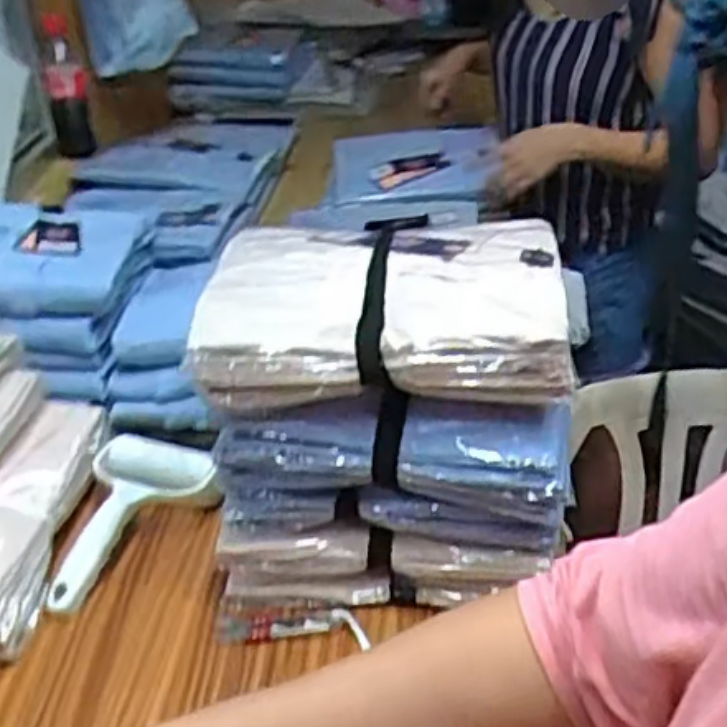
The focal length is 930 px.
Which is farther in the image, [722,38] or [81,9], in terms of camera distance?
[81,9]

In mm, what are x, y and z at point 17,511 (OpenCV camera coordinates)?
(-284, 123, 766)

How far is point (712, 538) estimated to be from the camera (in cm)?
31.9

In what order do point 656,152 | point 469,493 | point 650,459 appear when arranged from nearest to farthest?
1. point 469,493
2. point 656,152
3. point 650,459

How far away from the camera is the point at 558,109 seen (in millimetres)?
1357

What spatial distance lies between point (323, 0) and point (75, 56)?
2.324 ft

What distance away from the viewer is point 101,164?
1379 millimetres

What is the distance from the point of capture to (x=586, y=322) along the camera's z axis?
4.676ft

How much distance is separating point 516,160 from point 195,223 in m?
0.445

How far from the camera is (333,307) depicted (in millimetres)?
636

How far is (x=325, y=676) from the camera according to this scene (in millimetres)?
401

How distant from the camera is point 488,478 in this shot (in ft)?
2.113

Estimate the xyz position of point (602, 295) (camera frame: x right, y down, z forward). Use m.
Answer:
(0.371, -0.104, 1.439)

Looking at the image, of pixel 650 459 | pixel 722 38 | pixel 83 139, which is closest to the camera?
pixel 722 38

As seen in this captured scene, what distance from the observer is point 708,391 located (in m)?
1.183

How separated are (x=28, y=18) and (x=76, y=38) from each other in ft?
0.255

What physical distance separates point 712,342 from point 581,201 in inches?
18.20

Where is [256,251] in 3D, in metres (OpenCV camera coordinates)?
(-0.079, -0.082, 0.700)

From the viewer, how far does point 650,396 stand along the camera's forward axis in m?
1.179

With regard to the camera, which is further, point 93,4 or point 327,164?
point 327,164

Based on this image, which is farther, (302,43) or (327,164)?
(302,43)

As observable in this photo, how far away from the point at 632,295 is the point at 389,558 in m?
0.893

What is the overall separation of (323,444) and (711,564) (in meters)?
0.380
